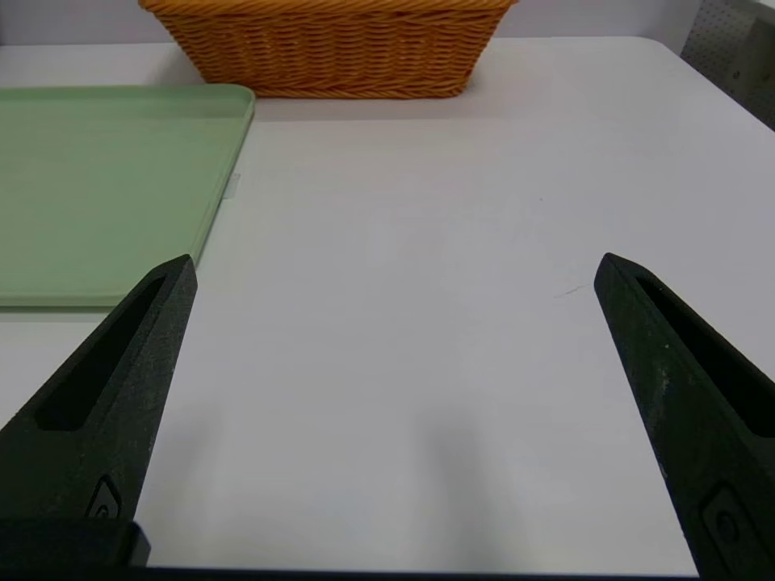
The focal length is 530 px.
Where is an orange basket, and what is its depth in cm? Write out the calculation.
Location: (324, 49)
Endpoints: (182, 49), (483, 49)
Apparent size = 483 − 182 = 301 px
Physical size ≈ 24.0 cm
Depth = focal length × physical size ÷ apparent size = 530 × 24.0 ÷ 301 = 42.3 cm
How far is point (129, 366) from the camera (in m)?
0.08
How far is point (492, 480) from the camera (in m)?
0.19
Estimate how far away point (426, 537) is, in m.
0.18
